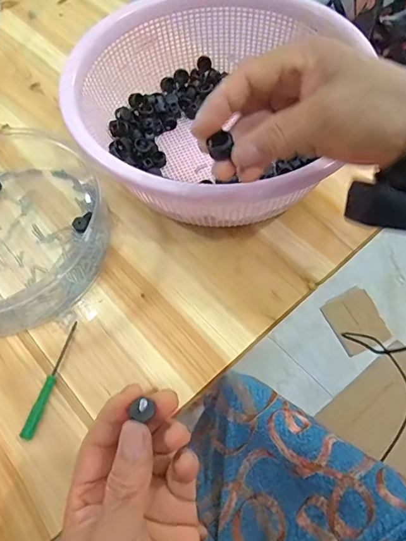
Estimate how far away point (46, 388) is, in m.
0.344
